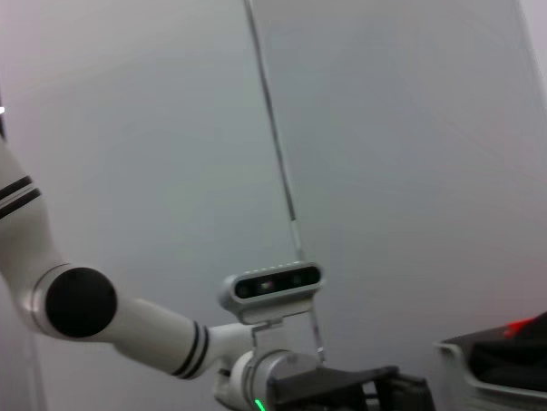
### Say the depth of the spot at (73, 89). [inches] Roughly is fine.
30 in

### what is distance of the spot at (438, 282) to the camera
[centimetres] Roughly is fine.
74 cm

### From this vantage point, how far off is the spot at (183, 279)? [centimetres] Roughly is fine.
73 cm

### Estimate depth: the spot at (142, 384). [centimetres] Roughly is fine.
70 cm

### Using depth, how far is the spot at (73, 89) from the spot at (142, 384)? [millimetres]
405 mm

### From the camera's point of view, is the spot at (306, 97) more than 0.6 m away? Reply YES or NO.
YES

